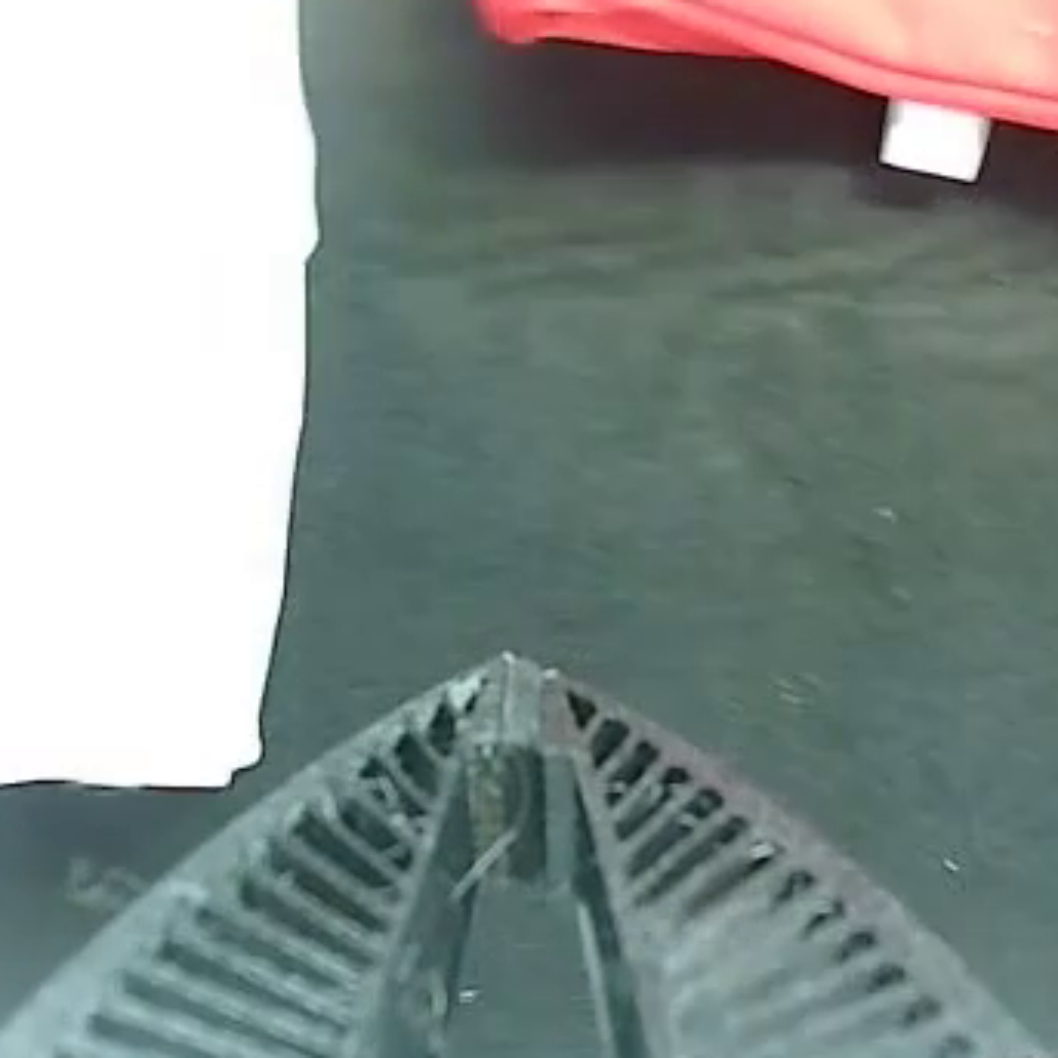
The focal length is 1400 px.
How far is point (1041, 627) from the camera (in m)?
0.253
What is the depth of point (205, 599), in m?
0.237
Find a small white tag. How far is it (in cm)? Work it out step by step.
Position in the image: (936, 140)
Edges: (884, 130), (984, 152)
Span in the image = sqrt((984 - 884)**2 + (152 - 130)**2) = 102 px
Real span ~ 2.0 cm
Depth = focal length * real span / span in the image = 1400 * 2.0 / 102 = 27.5 cm
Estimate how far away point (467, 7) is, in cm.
25.6
